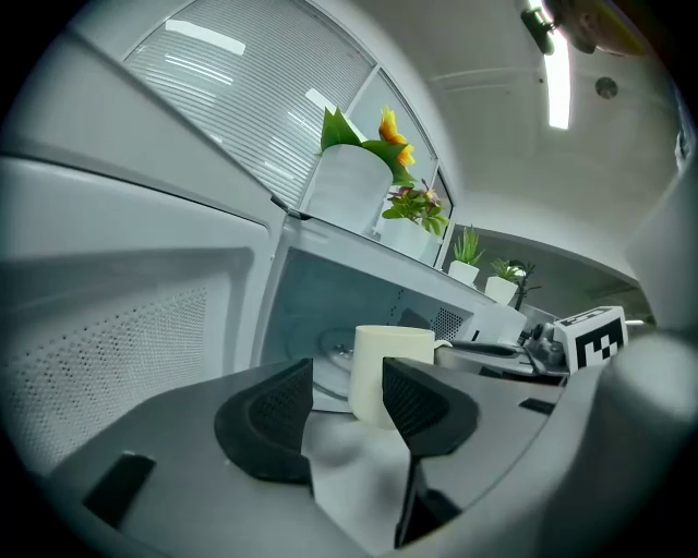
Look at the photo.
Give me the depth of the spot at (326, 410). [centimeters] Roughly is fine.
20 centimeters
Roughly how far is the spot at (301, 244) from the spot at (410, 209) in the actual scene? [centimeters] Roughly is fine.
20 centimeters
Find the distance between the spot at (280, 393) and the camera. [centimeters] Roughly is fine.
6 centimeters
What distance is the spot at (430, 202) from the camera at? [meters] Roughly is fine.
0.25 meters
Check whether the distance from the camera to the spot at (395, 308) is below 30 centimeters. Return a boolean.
false
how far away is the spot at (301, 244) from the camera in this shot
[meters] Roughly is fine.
0.15 meters
